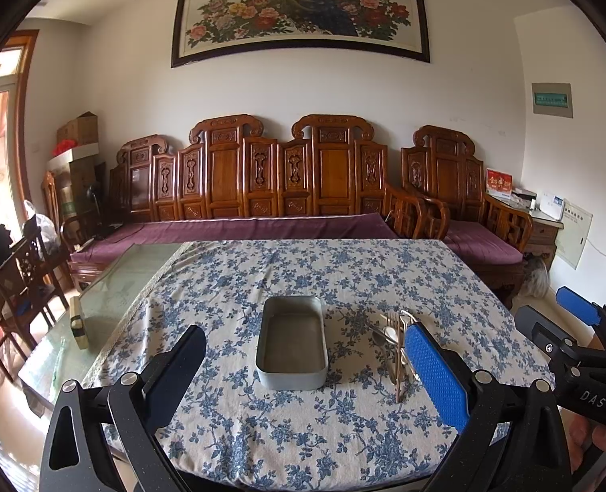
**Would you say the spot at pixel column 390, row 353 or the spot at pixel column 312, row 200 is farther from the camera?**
the spot at pixel column 312, row 200

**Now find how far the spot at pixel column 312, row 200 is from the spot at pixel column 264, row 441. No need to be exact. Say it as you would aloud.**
one hundred thirty-eight centimetres

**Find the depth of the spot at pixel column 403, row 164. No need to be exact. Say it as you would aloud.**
one hundred forty-seven centimetres

